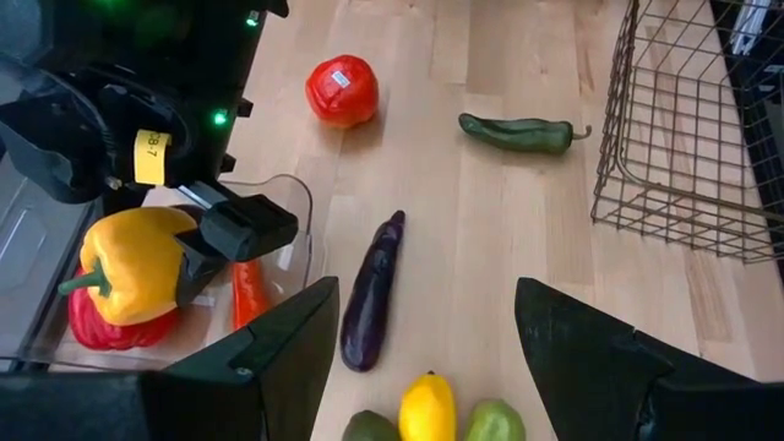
object width the eggplant = 3.4 centimetres
farther from lens, the eggplant or the yellow pepper = the eggplant
max dimension of the eggplant = 14.4 centimetres
